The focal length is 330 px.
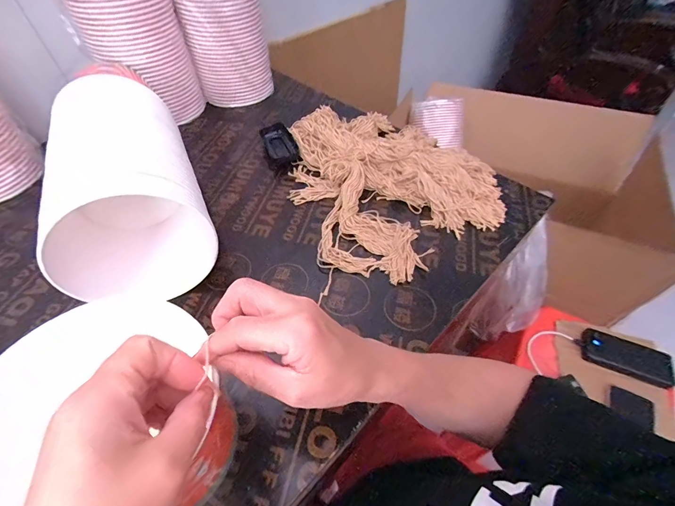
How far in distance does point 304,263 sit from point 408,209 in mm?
190

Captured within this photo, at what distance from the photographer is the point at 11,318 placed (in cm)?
41.3

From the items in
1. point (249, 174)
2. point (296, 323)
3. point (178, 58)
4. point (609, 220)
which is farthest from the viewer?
point (609, 220)

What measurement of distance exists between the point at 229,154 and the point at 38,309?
377 mm

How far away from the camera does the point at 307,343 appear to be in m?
0.215

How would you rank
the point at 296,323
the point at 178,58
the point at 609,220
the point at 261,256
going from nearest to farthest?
the point at 296,323, the point at 261,256, the point at 178,58, the point at 609,220

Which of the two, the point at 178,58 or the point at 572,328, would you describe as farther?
the point at 572,328

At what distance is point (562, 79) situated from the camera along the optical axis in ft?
3.012

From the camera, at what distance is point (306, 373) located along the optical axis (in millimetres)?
220

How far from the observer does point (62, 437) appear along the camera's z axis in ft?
0.467

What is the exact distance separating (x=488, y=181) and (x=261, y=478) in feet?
1.691

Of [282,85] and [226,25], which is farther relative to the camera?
[282,85]

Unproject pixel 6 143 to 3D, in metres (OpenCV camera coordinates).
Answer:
(-0.536, -0.177, 0.540)

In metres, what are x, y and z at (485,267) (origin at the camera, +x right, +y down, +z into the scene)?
(0.199, 0.019, 0.449)

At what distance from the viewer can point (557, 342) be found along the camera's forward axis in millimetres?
734

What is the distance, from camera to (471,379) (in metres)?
0.309

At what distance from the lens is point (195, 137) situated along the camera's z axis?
2.197ft

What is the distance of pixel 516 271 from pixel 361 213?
0.358 meters

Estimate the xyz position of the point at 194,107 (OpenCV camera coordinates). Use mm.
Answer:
(-304, -310, 711)

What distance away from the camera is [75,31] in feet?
1.892

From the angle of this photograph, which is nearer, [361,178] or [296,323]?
[296,323]

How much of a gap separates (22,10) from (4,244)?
425 mm

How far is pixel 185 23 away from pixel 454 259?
0.658m
